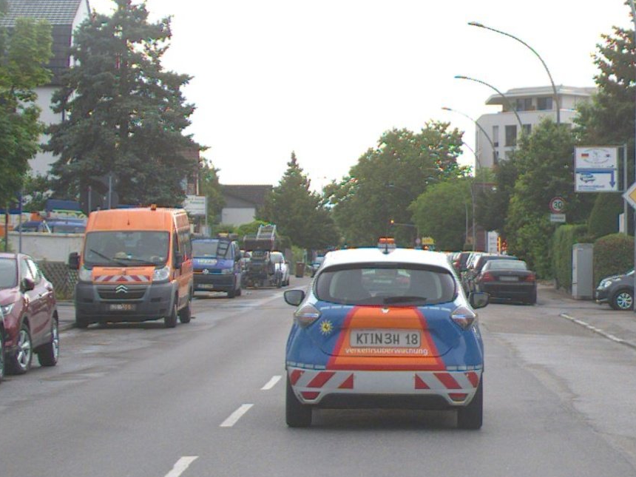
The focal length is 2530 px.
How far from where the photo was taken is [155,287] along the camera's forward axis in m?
51.8

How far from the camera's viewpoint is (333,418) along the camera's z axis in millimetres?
22902

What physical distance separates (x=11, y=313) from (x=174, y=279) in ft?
71.4

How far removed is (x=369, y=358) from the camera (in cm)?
2082

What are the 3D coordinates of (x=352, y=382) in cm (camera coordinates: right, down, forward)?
(28, 118, 2081)

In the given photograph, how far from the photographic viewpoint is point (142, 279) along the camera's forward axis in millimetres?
51745

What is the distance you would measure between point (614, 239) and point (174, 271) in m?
29.6

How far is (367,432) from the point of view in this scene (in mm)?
21058

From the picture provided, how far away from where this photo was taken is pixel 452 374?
2078cm

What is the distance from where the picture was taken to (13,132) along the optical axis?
55.2 m

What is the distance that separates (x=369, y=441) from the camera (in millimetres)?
20310

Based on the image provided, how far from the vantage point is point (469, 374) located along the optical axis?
20.8 metres

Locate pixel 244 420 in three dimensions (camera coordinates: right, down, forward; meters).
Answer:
(-0.66, 1.61, 22.64)

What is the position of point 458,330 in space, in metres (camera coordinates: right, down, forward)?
(1.15, 0.75, 20.87)
